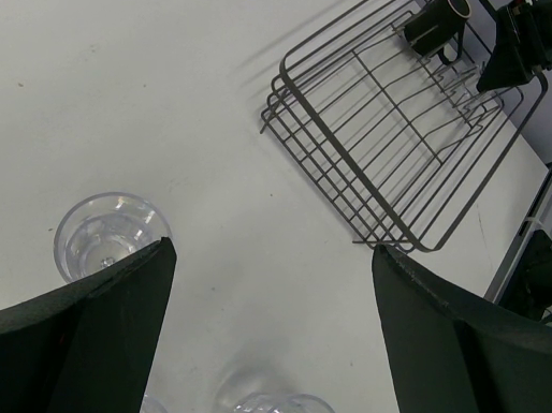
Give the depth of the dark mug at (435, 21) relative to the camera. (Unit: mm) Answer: Roughly 594 mm.
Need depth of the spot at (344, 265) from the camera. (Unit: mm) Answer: Roughly 502 mm.
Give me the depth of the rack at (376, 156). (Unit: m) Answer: Roughly 0.566 m.
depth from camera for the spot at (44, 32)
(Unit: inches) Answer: Roughly 16.8 in.
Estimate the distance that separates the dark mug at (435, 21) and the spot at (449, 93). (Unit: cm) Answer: Roughly 12.1 cm.
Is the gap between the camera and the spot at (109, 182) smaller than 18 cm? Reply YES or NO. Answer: NO.
